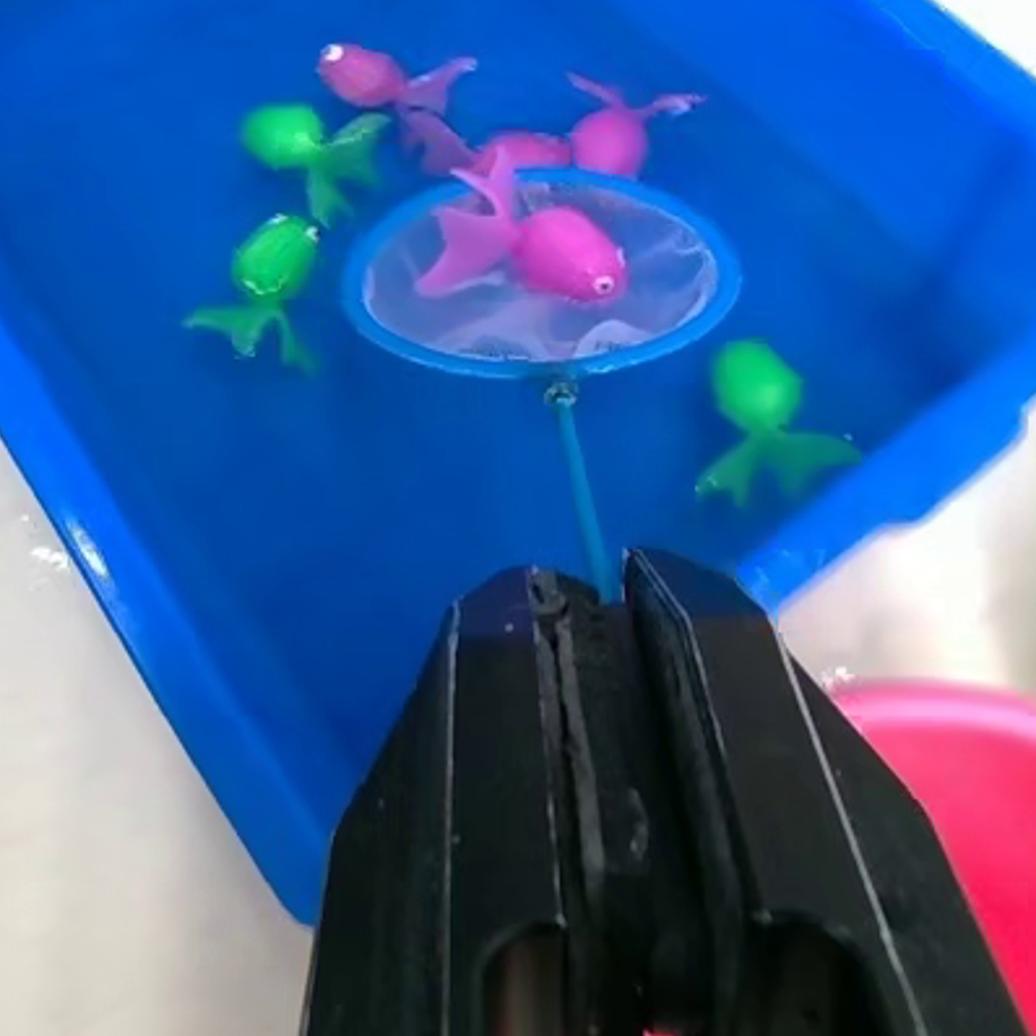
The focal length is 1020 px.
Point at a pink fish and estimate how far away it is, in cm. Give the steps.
Pixel: (555, 248)
Edges: (441, 225), (605, 233)
Size in pixels = √((605 - 441)² + (233 - 225)²) = 164 px
Physical size ≈ 3.4 cm
Depth = focal length × physical size / size in pixels = 1020 × 3.4 / 164 = 21.1 cm
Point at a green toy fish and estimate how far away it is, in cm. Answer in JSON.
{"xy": [756, 389], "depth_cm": 21.3}
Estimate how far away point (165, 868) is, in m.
0.213
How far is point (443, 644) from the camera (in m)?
0.073
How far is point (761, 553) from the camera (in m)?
0.162
